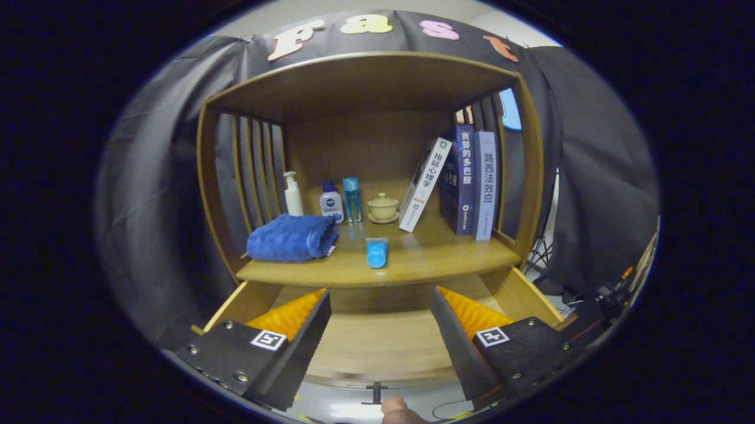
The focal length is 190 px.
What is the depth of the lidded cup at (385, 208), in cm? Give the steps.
Actual span: about 7.5 cm
Edges: (368, 208), (397, 208)
Span in the image = 397 - 368 = 29 px
Distance from the camera = focal length * actual span / span in the image = 190 * 7.5 / 29 = 49.1 cm
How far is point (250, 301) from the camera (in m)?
0.273
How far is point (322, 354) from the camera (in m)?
0.232
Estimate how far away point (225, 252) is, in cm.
25.3
